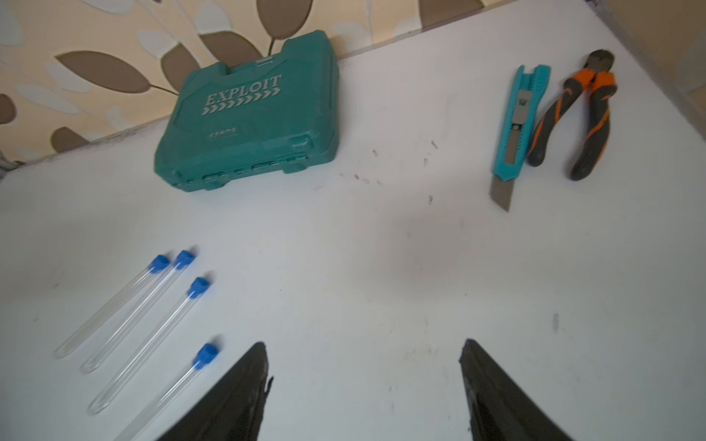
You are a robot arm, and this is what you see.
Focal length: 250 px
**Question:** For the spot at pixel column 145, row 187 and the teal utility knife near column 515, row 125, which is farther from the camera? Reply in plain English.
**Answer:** Of the spot at pixel column 145, row 187 and the teal utility knife near column 515, row 125, the more remote from the camera is the spot at pixel column 145, row 187.

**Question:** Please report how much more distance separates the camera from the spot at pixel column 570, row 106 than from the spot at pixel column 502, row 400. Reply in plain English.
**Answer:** The front-to-back separation from the spot at pixel column 502, row 400 back to the spot at pixel column 570, row 106 is 8 inches.

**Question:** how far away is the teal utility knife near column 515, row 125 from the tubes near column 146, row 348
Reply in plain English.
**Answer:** Measured point to point, the tubes near column 146, row 348 and the teal utility knife near column 515, row 125 are 19 inches apart.

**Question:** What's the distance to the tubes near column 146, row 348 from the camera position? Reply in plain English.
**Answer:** Seen from the camera, the tubes near column 146, row 348 lie at a depth of 12 inches.

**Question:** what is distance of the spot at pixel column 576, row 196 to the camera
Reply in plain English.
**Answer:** Judging by eye, the spot at pixel column 576, row 196 is 9 inches from the camera.

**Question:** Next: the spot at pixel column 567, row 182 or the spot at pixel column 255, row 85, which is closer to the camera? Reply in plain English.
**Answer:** From the camera's viewpoint, the closer of the spot at pixel column 567, row 182 and the spot at pixel column 255, row 85 is the spot at pixel column 567, row 182.

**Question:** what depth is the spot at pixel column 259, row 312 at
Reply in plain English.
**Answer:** Relative to the camera, the spot at pixel column 259, row 312 sits at a depth of 11 inches.

